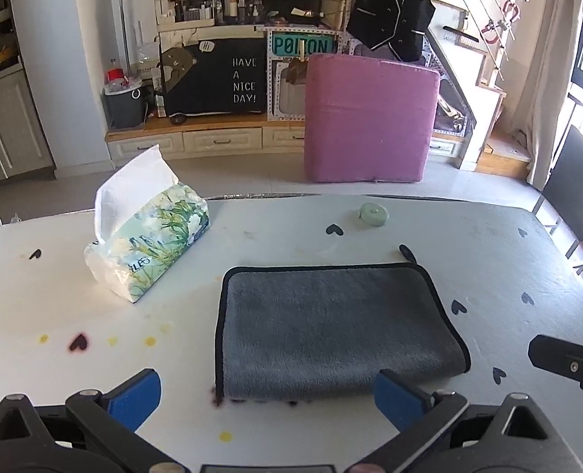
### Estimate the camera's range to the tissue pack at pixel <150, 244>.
0.4 meters

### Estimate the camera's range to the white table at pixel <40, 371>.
0.3 meters

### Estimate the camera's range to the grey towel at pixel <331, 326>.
0.4 meters

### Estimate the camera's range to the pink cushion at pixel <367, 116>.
1.7 meters

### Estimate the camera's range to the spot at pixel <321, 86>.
1.6 meters

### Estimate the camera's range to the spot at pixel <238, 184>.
1.8 meters

